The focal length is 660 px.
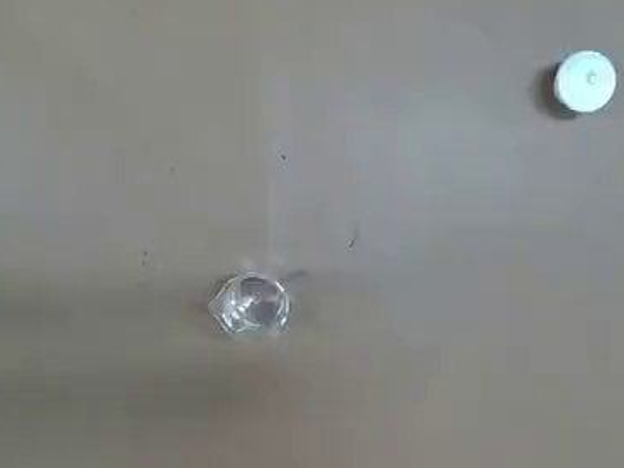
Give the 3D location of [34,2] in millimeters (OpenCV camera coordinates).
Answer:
(-252, -210, 605)

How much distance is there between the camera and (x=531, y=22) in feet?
1.97

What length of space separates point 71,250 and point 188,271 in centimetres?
11.1

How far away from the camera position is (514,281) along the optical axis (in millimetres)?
610

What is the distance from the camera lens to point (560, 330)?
611mm

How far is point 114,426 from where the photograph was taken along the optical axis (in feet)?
2.04

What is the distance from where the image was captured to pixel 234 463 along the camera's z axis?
2.035 ft

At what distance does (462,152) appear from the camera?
23.83 inches

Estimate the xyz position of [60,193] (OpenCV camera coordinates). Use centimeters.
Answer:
(-23.4, -3.7, 61.2)

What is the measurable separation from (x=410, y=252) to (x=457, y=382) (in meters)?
0.13

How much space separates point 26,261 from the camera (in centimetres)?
61.5

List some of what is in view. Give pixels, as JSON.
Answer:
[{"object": "beaker", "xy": [252, 306]}]

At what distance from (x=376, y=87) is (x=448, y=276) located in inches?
7.36

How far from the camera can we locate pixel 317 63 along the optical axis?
0.60m

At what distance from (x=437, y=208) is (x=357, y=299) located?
0.11 metres
